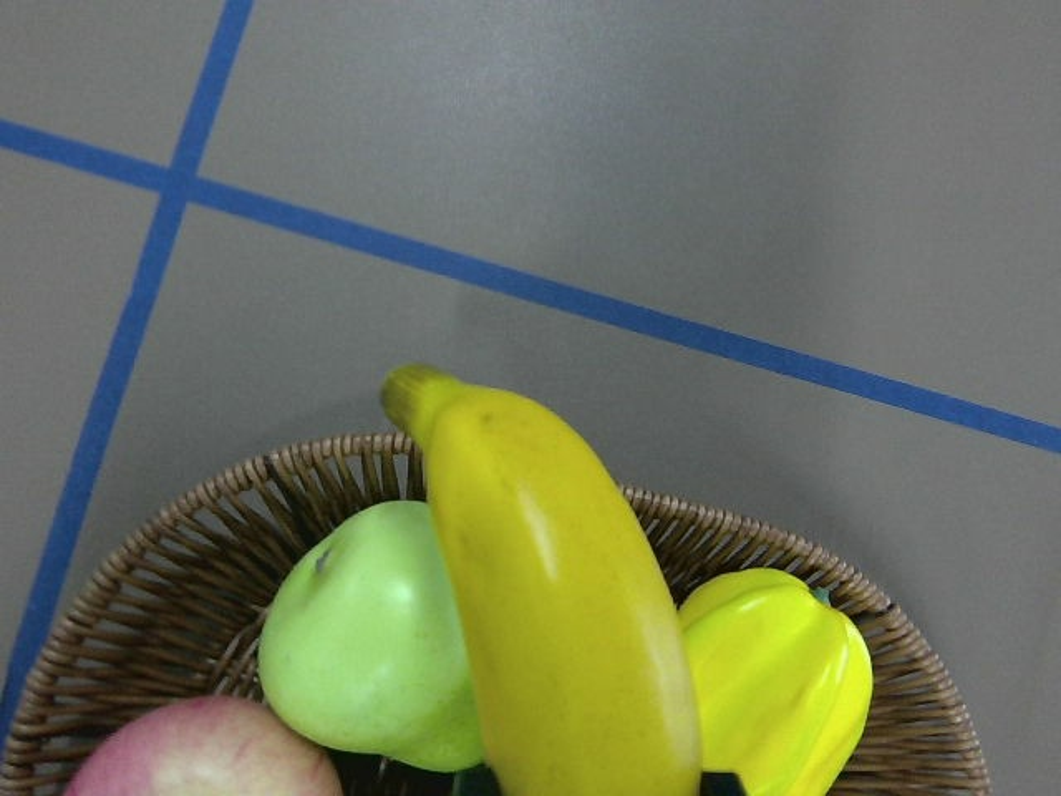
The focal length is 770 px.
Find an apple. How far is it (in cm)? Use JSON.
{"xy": [362, 655], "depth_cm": 20.9}
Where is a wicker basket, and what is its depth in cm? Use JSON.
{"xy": [163, 626], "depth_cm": 25.4}
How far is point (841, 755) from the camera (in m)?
0.22
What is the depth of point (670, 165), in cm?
30.2
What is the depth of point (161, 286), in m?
0.28
